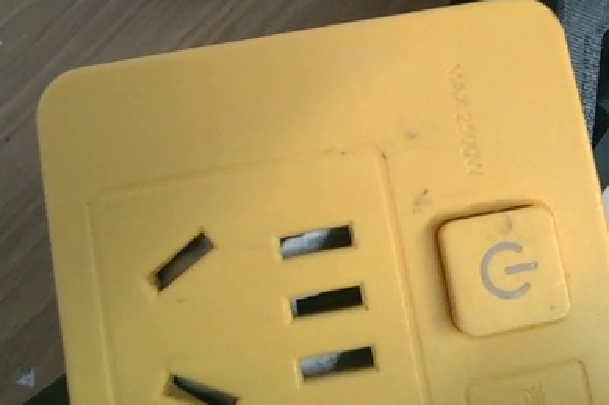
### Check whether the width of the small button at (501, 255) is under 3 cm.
yes

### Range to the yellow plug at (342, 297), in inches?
Estimated at 2.7 in.

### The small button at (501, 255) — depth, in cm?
The camera is 6.7 cm from the small button at (501, 255).

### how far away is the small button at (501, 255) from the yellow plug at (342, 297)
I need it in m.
Estimated: 0.018 m.

